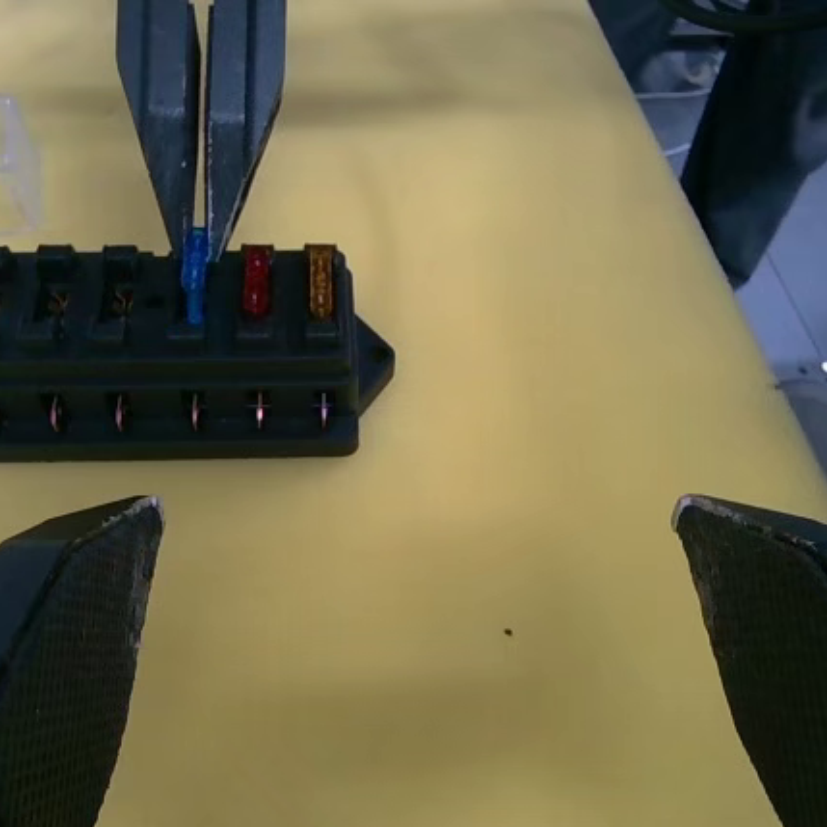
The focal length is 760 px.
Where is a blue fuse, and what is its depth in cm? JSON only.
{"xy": [197, 240], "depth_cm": 16.1}
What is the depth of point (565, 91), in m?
0.27
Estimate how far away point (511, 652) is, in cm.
15.6
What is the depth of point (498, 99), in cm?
26.8
